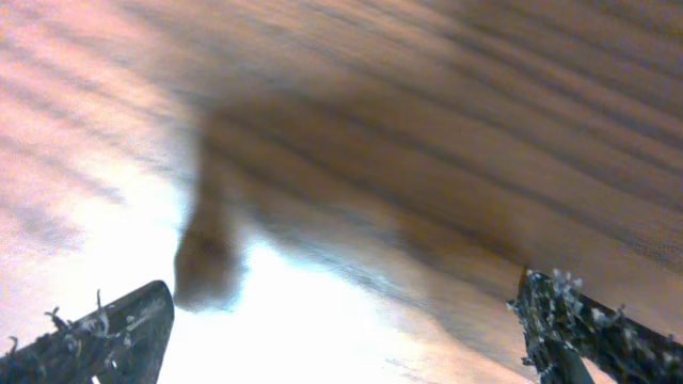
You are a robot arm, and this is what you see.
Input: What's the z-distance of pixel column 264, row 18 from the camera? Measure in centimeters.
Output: 8.2
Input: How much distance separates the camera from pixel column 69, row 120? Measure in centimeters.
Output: 9.1
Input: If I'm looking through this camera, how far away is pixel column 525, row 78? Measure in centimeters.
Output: 8.2
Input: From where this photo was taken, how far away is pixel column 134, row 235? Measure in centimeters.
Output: 9.8
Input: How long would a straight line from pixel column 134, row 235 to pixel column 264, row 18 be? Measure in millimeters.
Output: 69
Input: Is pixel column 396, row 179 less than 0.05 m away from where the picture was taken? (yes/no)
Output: no
